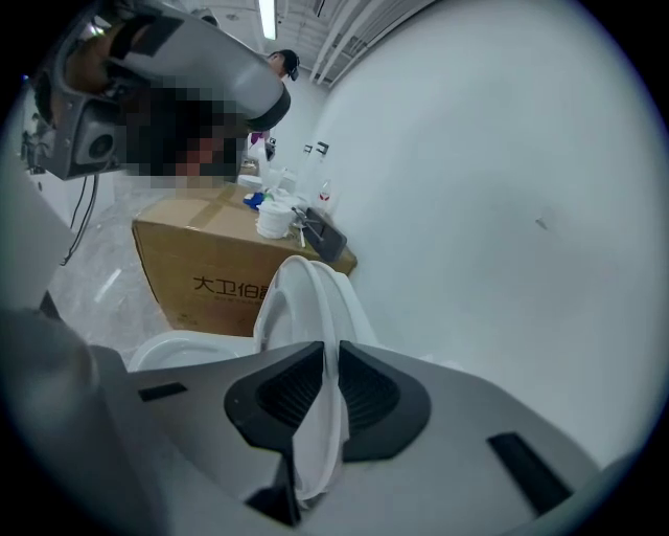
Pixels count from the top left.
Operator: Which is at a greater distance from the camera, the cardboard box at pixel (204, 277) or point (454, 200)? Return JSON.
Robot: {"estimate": "cardboard box at pixel (204, 277)"}
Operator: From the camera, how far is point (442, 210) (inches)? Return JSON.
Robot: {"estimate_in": 13.2}
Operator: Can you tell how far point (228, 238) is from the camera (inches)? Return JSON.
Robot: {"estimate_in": 17.0}
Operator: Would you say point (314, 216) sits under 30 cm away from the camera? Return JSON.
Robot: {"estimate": false}
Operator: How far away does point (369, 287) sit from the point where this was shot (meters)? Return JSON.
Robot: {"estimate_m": 0.545}
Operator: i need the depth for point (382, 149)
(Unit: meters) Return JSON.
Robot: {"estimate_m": 0.591}
